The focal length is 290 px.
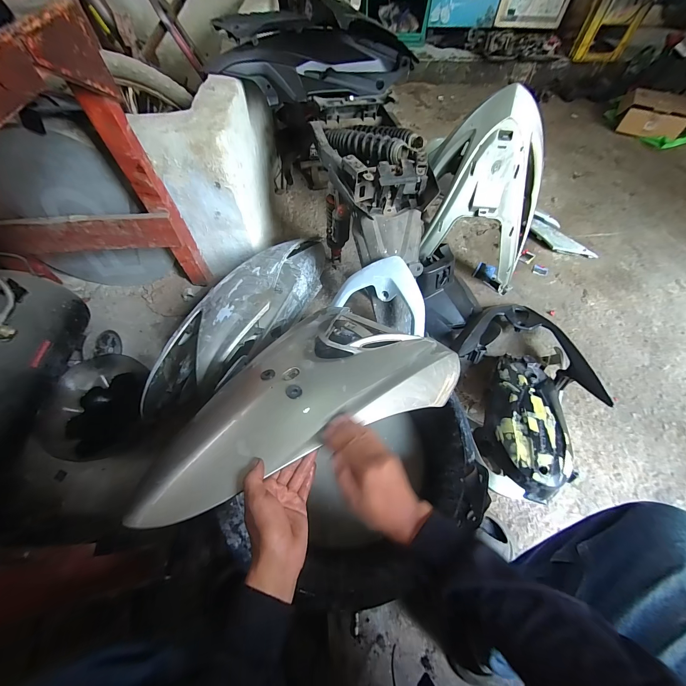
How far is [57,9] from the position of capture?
437mm

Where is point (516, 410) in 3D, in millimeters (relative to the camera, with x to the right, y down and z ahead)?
(373, 145, 634)

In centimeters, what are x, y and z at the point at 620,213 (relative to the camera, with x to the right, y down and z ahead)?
(110.3, -51.4, 117.0)

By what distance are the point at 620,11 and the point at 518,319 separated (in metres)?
1.864

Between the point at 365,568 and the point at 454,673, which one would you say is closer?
the point at 365,568

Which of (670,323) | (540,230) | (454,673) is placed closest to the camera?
(454,673)

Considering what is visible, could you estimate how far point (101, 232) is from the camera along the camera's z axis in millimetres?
750

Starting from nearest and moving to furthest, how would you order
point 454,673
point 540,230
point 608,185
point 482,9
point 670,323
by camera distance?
point 454,673, point 670,323, point 540,230, point 608,185, point 482,9

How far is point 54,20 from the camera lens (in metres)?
0.427

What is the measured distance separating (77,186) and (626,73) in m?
2.581

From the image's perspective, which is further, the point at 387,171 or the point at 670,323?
the point at 670,323

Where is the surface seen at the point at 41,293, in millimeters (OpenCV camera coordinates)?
(-698, -114, 681)

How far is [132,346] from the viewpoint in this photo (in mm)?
880

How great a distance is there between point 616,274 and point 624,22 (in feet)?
5.043

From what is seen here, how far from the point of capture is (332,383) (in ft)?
1.528

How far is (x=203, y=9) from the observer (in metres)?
1.193

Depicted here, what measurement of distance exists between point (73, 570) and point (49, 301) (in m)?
0.593

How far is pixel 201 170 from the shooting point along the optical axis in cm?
70.2

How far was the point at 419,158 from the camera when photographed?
2.168 feet

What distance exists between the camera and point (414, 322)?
75.3 centimetres

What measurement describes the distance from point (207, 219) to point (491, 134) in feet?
2.500

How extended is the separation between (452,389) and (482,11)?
89.80 inches

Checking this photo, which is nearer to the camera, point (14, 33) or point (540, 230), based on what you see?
point (14, 33)
